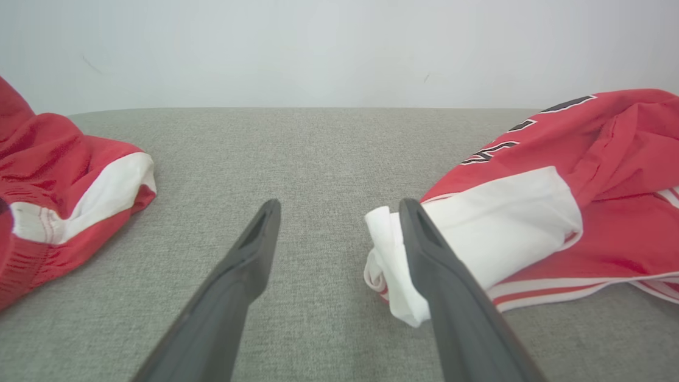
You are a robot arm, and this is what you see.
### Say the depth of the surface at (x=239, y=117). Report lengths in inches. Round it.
14 inches

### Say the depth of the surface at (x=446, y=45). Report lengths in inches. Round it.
22 inches

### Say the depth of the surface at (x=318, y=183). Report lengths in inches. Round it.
10 inches

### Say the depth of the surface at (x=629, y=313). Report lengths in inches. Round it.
7 inches

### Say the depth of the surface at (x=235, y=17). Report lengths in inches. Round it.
19 inches

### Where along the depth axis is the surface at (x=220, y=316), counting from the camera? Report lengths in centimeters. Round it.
7 centimeters

